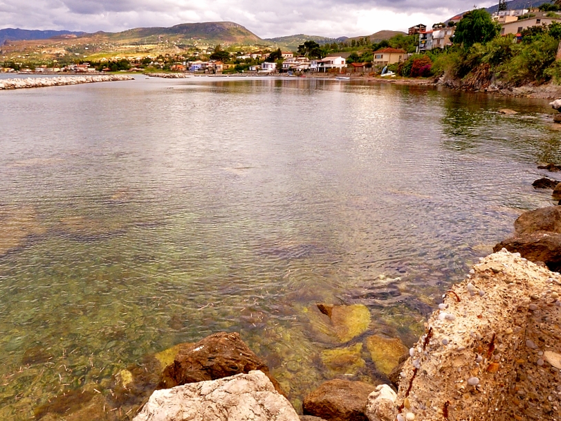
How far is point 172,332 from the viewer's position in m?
9.14

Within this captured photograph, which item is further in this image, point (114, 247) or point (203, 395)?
point (114, 247)

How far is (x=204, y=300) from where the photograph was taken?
34.1 feet

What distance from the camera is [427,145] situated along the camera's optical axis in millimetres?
32148

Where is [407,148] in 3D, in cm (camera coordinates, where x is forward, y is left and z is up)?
(3094, -935, 469)

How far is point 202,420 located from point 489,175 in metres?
22.6

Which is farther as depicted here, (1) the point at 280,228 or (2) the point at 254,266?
(1) the point at 280,228

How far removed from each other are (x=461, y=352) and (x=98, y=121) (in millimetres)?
45355

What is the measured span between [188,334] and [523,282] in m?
6.64

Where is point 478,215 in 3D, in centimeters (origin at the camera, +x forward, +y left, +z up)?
(1687, -773, -12)

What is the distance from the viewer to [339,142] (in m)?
33.3

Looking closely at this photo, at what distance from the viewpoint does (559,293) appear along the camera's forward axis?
4925mm

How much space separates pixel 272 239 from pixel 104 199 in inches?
328

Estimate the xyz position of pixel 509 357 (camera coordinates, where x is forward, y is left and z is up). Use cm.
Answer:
(486, -249, -160)

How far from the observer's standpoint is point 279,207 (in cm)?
1724

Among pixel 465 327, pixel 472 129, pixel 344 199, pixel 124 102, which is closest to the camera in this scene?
pixel 465 327

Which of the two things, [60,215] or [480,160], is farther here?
[480,160]

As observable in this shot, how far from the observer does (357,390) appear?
7.33 m

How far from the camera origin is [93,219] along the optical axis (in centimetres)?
1492

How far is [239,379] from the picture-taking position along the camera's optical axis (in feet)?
16.9

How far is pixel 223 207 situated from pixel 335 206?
4758 mm

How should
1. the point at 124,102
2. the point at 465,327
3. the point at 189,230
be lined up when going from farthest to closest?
the point at 124,102 > the point at 189,230 > the point at 465,327

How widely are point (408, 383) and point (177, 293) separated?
726 cm
